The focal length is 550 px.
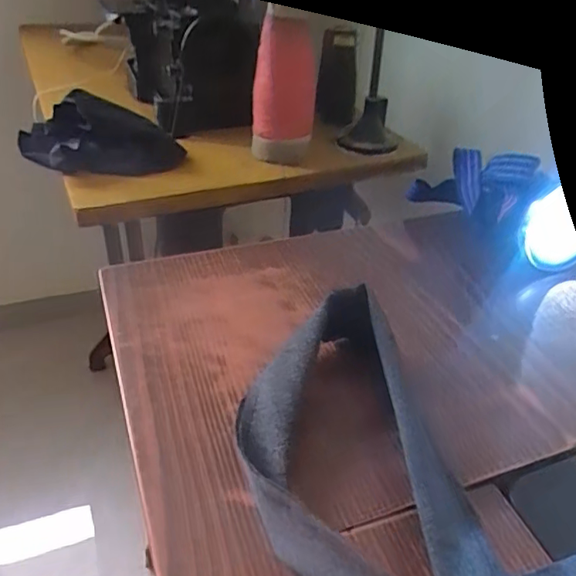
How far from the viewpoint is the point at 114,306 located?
385 mm

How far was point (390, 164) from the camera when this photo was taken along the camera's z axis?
0.62 m

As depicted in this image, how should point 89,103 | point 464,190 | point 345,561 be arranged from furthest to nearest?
point 89,103
point 464,190
point 345,561

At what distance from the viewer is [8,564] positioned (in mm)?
1993

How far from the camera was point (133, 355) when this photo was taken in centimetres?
34.7

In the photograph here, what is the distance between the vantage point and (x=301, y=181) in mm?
583

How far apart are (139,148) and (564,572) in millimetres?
499

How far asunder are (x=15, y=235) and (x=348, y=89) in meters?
0.52

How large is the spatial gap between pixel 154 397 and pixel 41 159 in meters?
0.35

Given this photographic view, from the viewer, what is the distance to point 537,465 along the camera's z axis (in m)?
0.30

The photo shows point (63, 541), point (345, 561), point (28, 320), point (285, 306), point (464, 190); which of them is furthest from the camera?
point (63, 541)

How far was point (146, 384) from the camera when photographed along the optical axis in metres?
0.33

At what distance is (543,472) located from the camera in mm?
296

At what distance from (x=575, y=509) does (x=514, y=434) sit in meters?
0.05

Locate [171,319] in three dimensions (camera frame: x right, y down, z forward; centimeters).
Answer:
(-8.0, 2.1, 37.4)

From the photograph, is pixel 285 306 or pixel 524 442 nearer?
pixel 524 442

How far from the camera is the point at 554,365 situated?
359 millimetres

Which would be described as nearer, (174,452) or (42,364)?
(174,452)

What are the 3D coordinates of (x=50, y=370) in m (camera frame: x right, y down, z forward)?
(-0.635, 0.220, 1.457)

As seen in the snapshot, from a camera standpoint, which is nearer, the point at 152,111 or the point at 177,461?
the point at 177,461

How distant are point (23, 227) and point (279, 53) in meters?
0.46

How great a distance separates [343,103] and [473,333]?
0.42 meters

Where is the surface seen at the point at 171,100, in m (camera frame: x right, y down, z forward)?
(-0.142, -0.228, 0.664)
